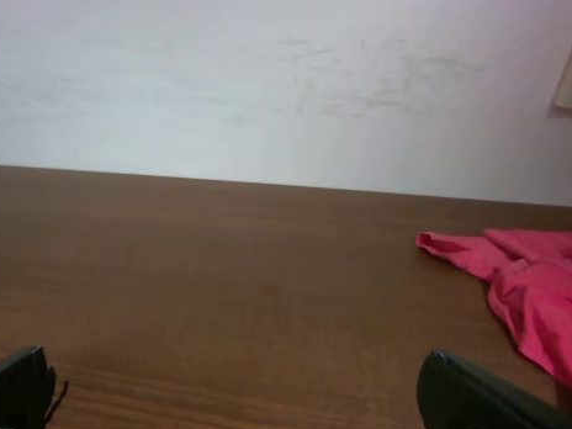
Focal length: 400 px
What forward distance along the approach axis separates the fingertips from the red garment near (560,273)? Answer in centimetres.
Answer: 25 centimetres
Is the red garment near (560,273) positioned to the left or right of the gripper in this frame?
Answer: right
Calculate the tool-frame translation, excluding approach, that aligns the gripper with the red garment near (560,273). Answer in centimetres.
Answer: 31 centimetres right; 13 centimetres down
